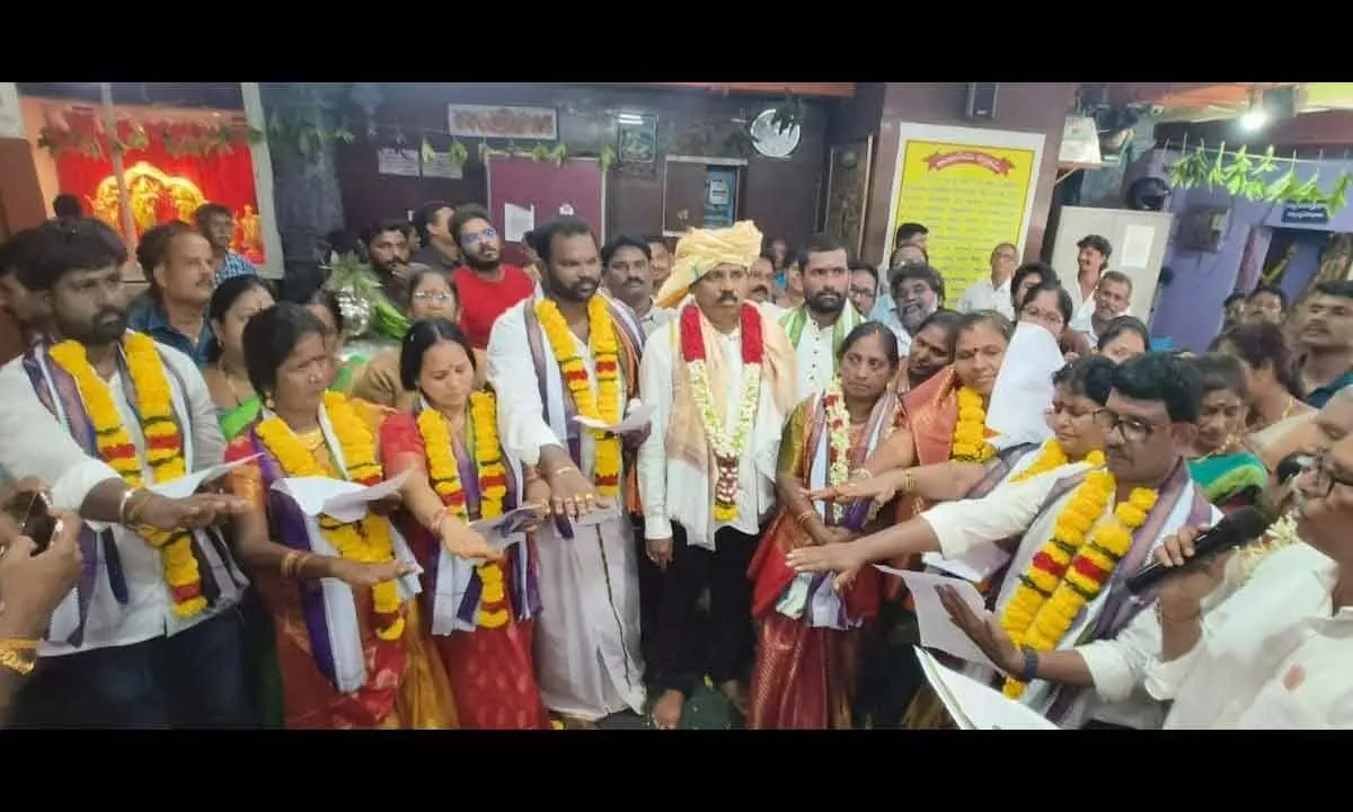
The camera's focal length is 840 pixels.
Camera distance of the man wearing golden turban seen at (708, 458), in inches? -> 102
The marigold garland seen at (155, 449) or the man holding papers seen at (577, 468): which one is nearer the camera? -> marigold garland
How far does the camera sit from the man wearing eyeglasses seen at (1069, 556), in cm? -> 224
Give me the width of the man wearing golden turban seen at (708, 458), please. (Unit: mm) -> 420
